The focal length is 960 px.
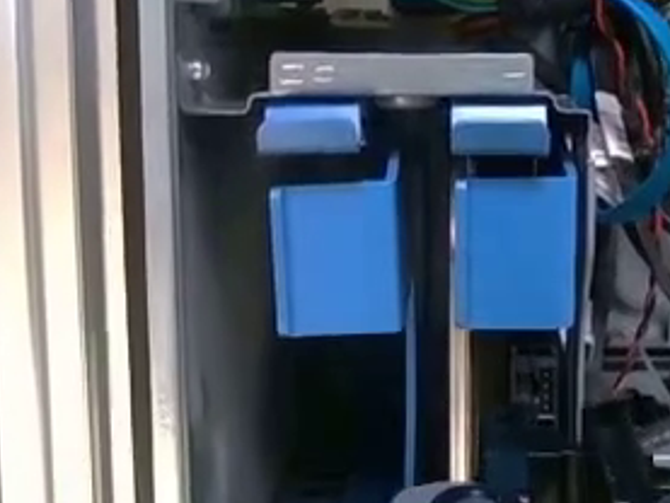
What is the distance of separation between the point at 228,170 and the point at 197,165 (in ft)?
0.045

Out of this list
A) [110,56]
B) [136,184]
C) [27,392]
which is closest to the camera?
[136,184]

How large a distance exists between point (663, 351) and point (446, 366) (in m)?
0.146

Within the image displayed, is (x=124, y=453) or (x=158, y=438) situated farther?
(x=124, y=453)

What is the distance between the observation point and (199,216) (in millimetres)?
169

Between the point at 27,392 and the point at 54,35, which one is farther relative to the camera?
the point at 27,392

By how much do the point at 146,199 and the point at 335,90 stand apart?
0.035m

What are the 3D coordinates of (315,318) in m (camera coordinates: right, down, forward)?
(-0.003, 0.011, 0.168)

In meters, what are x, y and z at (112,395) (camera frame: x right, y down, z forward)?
(-0.074, 0.048, 0.345)

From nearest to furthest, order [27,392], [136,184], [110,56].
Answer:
[136,184]
[110,56]
[27,392]

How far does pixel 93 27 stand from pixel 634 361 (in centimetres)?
20.4

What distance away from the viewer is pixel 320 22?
0.204 meters

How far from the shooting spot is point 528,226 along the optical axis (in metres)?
0.160

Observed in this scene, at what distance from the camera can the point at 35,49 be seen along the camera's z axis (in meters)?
0.325

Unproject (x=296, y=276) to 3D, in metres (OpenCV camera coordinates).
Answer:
(-0.006, 0.004, 0.167)

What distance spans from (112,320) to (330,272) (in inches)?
7.43

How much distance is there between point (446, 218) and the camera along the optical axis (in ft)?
0.571

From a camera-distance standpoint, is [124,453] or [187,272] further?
[124,453]

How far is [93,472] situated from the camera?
350mm

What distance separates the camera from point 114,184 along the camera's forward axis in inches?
13.03

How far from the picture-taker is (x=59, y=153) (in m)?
0.331

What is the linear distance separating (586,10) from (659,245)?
0.335ft

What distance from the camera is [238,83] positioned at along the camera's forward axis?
6.87 inches
